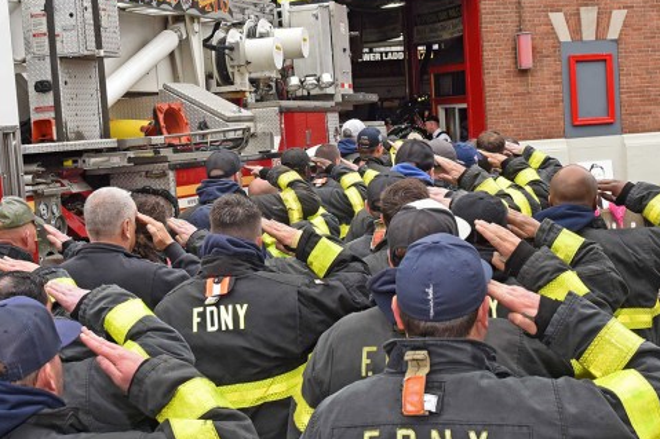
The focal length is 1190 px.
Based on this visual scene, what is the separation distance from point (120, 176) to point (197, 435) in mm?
5414

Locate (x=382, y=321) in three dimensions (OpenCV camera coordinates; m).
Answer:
(0.17, 0.33, 3.96)

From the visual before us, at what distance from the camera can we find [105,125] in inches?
313

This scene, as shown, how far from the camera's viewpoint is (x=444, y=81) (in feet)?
68.1

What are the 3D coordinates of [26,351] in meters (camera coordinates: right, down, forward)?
(-0.73, 0.32, 2.86)

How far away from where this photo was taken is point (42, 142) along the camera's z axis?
25.1 ft

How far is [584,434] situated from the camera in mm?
2867

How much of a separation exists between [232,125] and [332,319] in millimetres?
4892

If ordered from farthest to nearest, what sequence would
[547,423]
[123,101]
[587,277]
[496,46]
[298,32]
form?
[496,46] > [298,32] > [123,101] > [587,277] > [547,423]

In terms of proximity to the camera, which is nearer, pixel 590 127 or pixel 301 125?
pixel 301 125

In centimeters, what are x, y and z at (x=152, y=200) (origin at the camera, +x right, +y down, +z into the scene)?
(-94, -10, 625)

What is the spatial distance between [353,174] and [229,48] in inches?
81.7

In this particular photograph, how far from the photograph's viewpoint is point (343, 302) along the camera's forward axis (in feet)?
15.3

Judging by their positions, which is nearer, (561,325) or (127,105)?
(561,325)

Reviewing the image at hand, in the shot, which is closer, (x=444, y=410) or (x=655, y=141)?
(x=444, y=410)

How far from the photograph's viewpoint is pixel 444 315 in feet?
9.76

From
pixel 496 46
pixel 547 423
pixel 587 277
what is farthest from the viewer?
pixel 496 46

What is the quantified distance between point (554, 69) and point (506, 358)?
15.3 meters

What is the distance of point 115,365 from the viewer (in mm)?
3174

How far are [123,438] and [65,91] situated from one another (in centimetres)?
508

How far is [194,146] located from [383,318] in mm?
4813

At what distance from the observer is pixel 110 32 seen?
7992mm

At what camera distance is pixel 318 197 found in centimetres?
852
